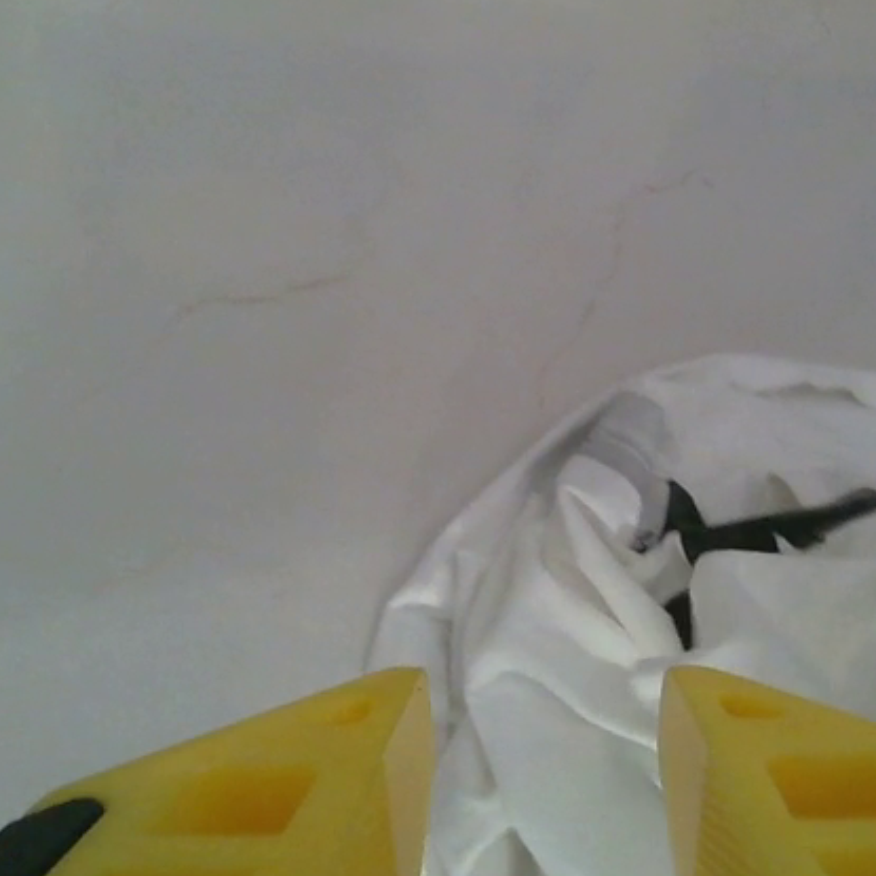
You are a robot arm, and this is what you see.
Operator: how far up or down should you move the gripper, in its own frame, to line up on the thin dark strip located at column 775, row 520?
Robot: down by 10.3 cm
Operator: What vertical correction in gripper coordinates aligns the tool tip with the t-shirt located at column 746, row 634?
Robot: down by 11.7 cm
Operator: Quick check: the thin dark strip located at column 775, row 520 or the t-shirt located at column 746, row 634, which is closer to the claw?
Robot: t-shirt
